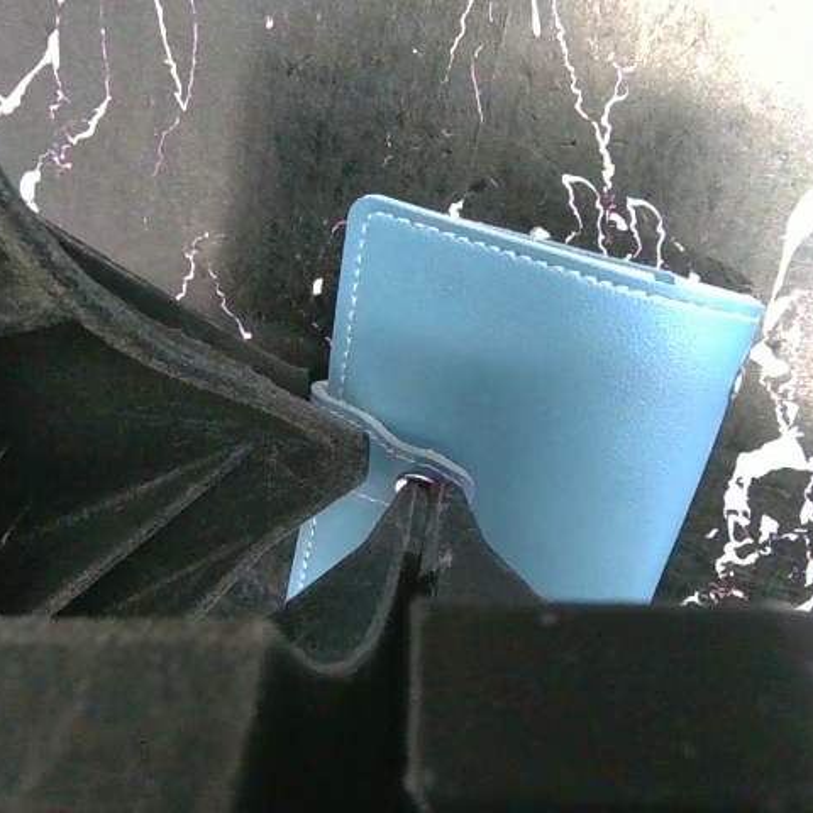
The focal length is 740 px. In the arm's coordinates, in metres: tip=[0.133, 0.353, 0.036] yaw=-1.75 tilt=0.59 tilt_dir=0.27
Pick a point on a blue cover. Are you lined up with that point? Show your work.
Blue cover: at (537, 359)
Going straight down, the gripper lands at: (457, 459)
Offset right in the picture ≈ 0.021 m
Offset up in the picture ≈ 0.029 m
Picture right, in the arm's axes = (cos(yaw), sin(yaw)) = (cos(-1.75), sin(-1.75)) = (-0.178, -0.984)
Picture up, in the arm's axes = (-sin(yaw), cos(yaw)) = (0.984, -0.178)
Move = offset right × picture right + offset up × picture up = 0.021 × (-0.178, -0.984) + 0.029 × (0.984, -0.178) = (0.025, -0.026) m
Goal = tip + move = (0.133, 0.353) + (0.025, -0.026) = (0.158, 0.327) m
Length of the move = √(0.025² + (-0.026)²) = 0.036 m
Lined up (within 0.02 m)? 0.036 ≥ 0.02, so no
